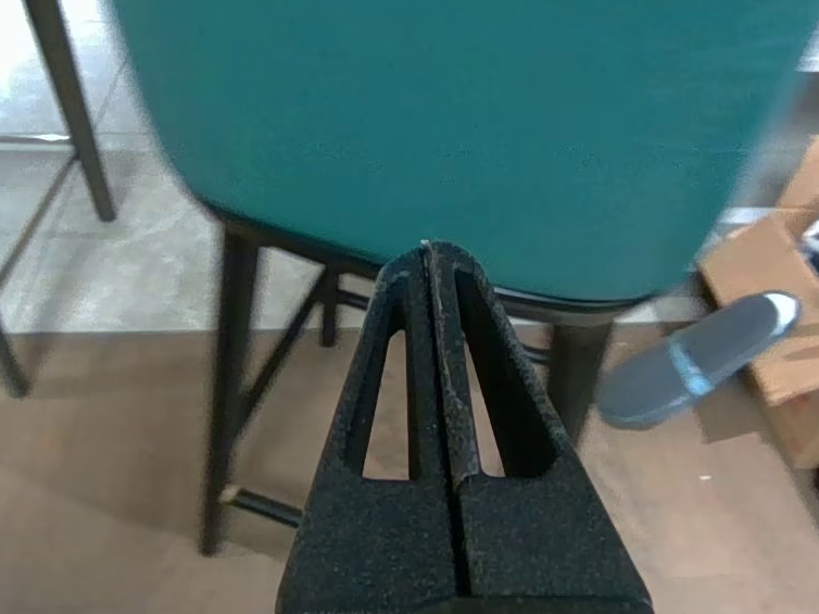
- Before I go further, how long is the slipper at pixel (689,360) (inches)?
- about 11.7 in
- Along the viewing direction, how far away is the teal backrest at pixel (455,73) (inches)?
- about 12.0 in
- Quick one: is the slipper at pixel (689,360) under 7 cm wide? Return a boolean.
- false
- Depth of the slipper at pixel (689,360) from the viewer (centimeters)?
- about 95.2 cm
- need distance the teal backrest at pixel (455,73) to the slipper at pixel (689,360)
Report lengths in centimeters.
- about 78.1 cm
